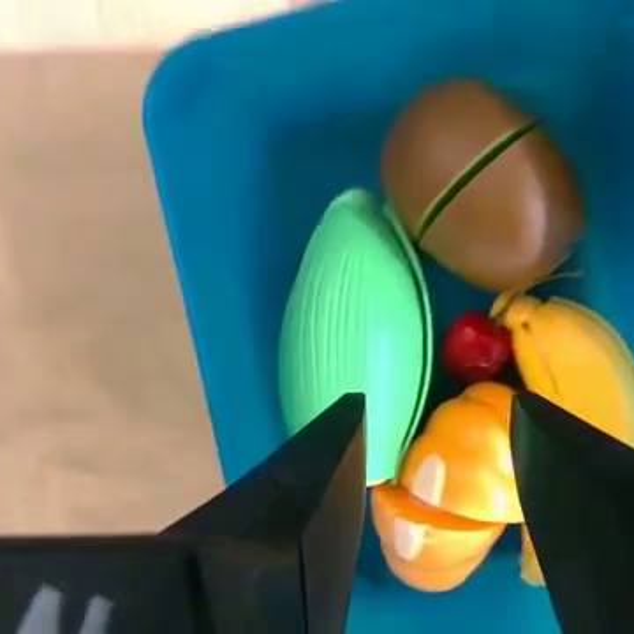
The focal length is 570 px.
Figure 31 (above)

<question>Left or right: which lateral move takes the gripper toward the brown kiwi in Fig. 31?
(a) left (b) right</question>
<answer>b</answer>
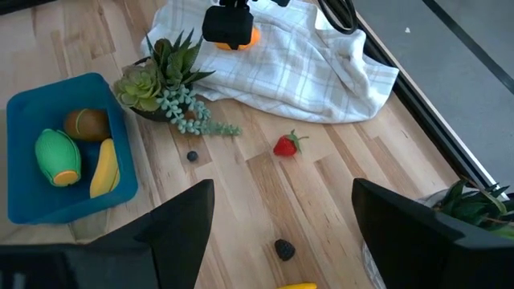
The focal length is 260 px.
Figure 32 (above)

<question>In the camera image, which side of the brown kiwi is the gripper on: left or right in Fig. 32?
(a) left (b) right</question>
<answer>b</answer>
